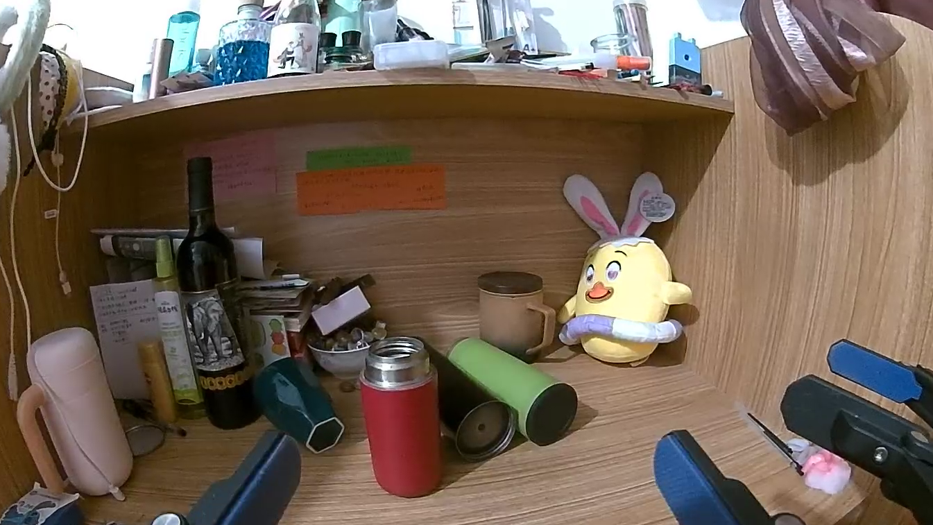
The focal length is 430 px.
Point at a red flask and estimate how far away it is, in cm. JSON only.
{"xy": [399, 376], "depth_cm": 30.2}
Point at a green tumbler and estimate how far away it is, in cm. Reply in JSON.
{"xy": [545, 404], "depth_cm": 38.8}
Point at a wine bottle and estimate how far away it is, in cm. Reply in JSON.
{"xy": [206, 273], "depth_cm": 36.1}
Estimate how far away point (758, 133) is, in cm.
37.1
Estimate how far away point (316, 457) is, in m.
0.378
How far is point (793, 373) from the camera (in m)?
0.362
